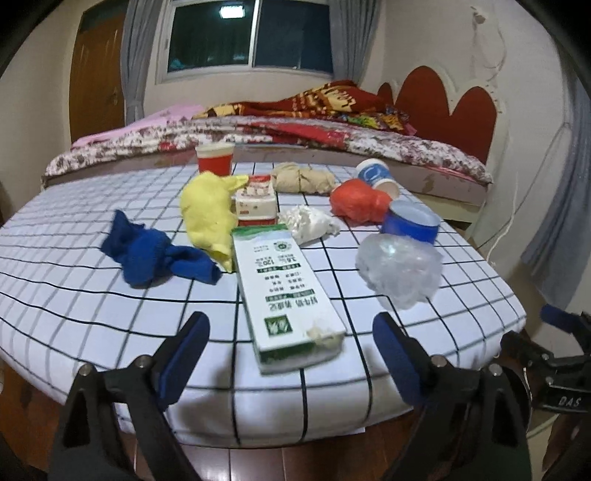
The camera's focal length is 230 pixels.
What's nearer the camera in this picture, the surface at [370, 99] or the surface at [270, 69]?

The surface at [370, 99]

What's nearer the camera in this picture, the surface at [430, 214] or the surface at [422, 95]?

The surface at [430, 214]

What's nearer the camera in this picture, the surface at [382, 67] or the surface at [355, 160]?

The surface at [355, 160]

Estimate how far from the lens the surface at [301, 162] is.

60.2 centimetres

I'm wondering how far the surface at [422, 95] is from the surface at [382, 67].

79.8 centimetres

